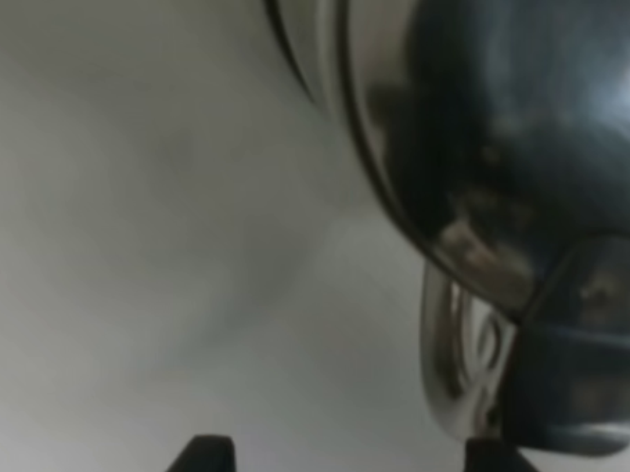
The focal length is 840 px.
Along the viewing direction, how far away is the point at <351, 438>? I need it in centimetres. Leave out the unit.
20.9
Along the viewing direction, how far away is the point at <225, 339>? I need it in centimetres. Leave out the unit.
19.6
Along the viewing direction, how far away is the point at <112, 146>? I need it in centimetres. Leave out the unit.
17.6
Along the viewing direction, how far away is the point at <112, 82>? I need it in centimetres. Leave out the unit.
17.0
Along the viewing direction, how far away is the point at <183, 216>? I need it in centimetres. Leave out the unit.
18.2
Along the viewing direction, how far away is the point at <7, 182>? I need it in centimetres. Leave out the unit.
17.8
